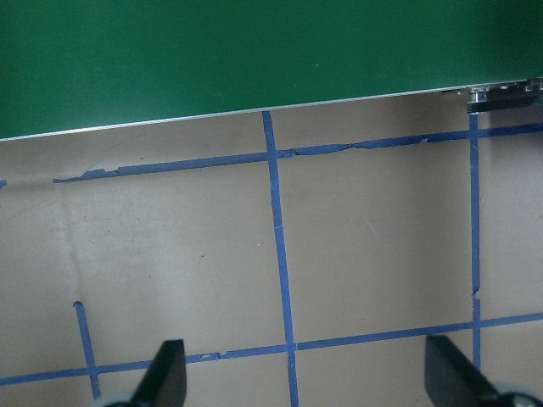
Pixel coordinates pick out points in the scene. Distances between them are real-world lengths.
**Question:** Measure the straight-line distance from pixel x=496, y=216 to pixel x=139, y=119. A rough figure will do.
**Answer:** Roughly 42 centimetres in a straight line.

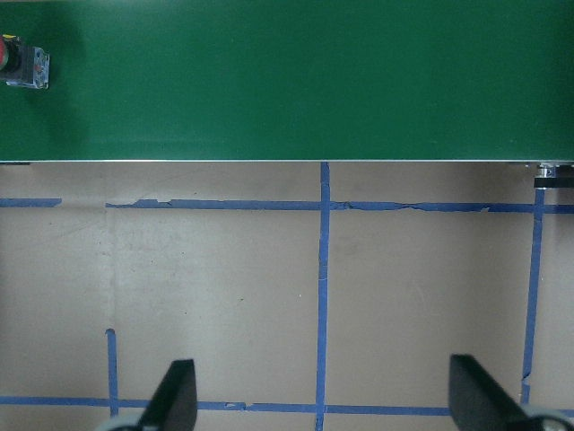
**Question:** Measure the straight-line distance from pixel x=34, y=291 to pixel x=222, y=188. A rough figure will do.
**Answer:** Roughly 25 centimetres in a straight line.

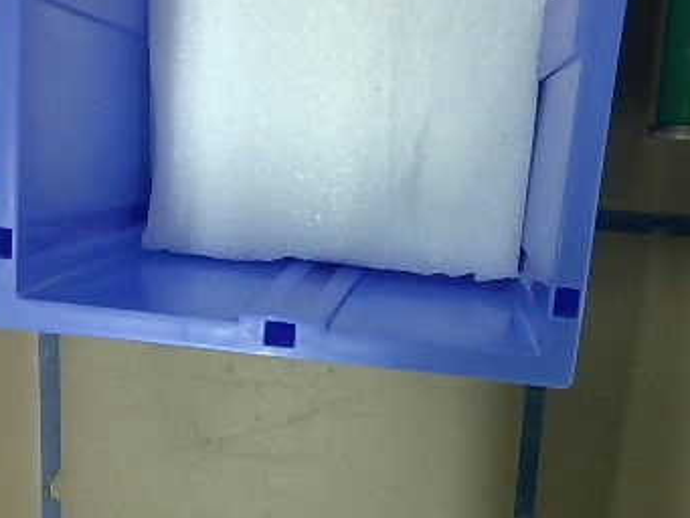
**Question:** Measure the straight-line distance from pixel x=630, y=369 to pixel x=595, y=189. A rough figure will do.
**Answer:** Roughly 17 centimetres in a straight line.

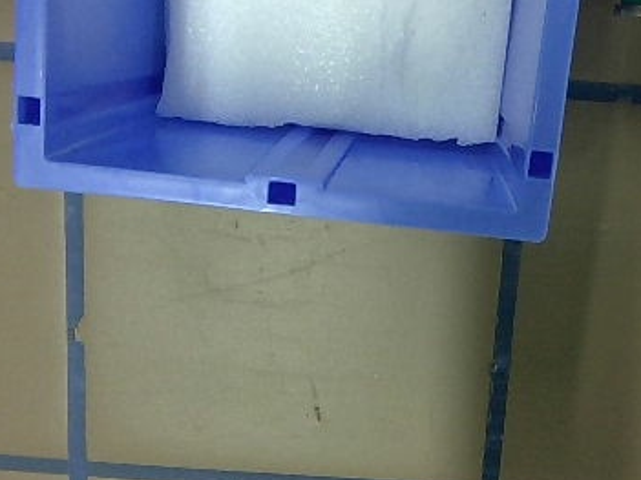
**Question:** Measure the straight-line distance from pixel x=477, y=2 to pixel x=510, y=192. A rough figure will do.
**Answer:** Roughly 11 centimetres in a straight line.

